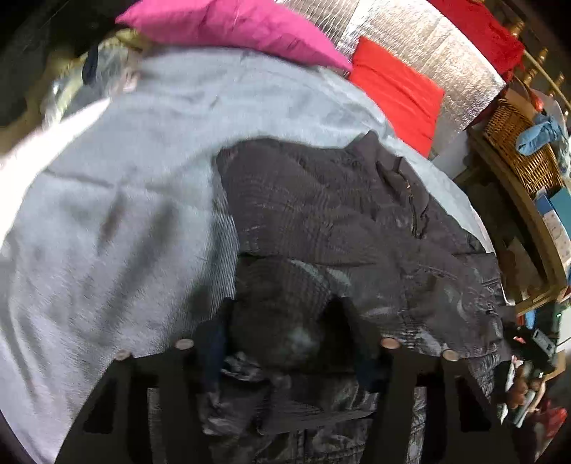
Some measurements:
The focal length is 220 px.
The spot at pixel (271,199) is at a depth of 15.8 cm.
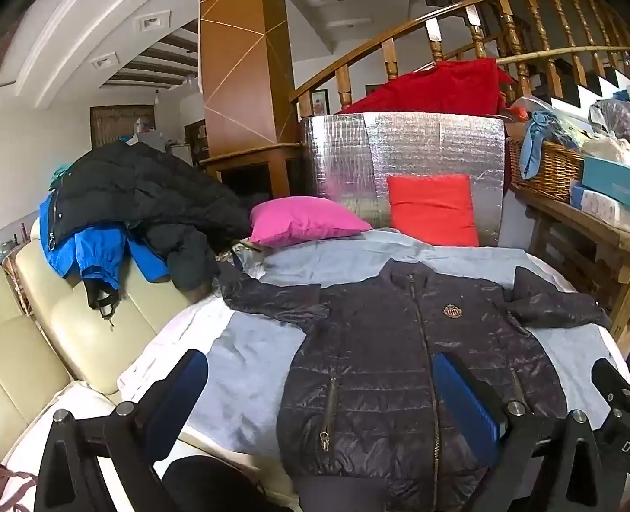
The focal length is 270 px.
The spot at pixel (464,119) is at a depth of 95.4 cm.
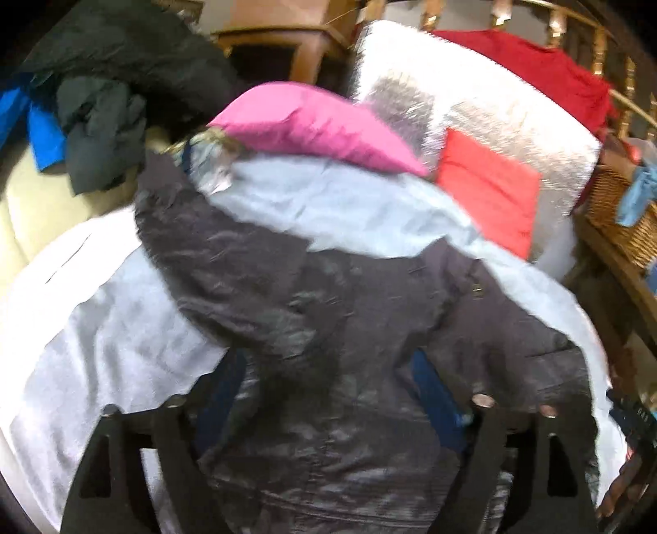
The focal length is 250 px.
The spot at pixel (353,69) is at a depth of 63.6 cm.
